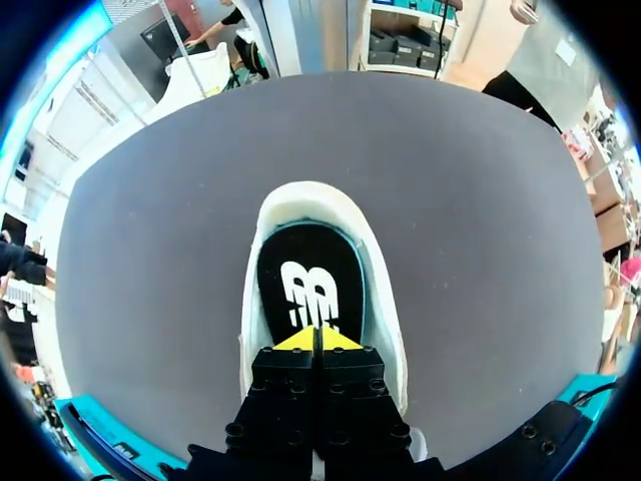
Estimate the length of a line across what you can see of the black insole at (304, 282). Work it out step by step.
Real span ~ 5.5 cm
Edge pixels: (258, 283), (363, 282)
Span in the image = sqrt((363 - 258)**2 + (283 - 282)**2) = 105 px
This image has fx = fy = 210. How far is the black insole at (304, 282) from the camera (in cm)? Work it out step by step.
Depth = focal length * real span / span in the image = 210 * 5.5 / 105 = 11.0 cm
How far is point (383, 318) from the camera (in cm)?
10.4
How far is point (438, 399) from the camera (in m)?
0.155
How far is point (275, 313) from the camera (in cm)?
11.6
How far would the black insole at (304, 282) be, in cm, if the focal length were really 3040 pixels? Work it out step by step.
Depth = focal length * real span / span in the image = 3040 * 5.5 / 105 = 159.2 cm
